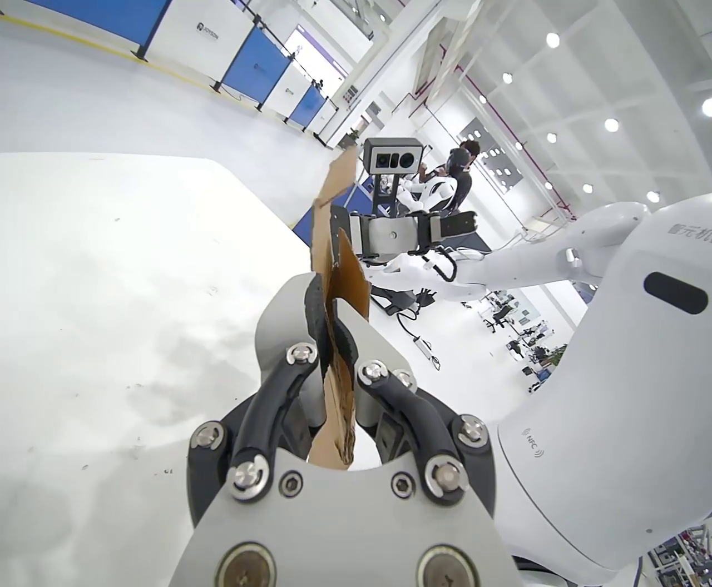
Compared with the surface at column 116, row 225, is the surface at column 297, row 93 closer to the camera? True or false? False.
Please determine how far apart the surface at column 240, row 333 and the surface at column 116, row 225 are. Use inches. 9.2 inches.
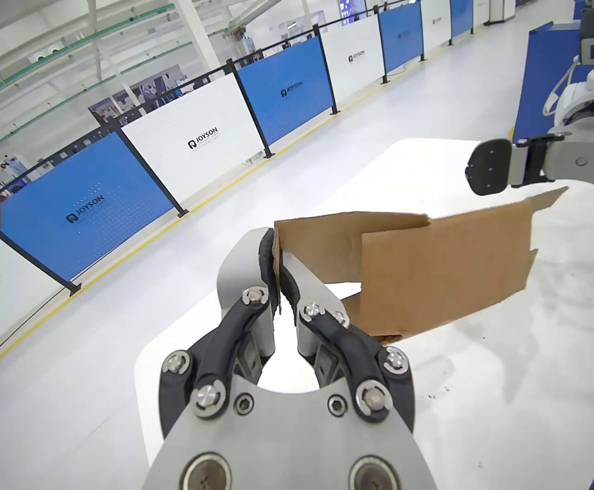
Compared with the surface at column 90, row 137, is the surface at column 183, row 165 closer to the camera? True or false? False.
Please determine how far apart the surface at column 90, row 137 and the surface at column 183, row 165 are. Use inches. 34.0 inches.
